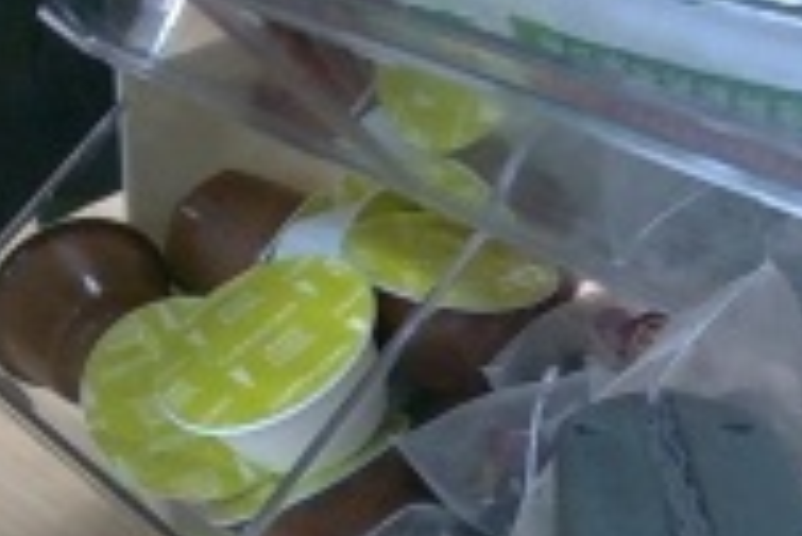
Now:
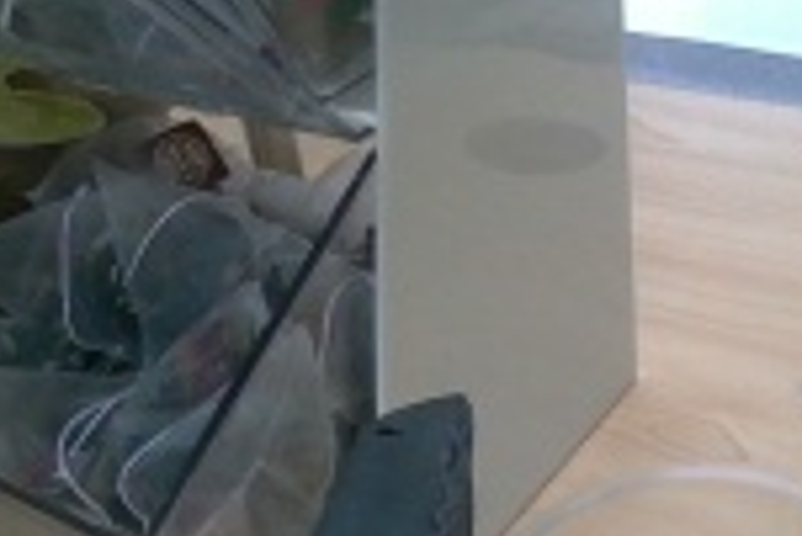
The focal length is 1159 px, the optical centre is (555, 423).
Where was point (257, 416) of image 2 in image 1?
out of view
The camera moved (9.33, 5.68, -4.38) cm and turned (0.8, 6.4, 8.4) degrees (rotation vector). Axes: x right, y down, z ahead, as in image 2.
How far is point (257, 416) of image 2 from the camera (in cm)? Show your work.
In image 1: out of view, so can't triangulate
Estimated depth ~ 22.4 cm
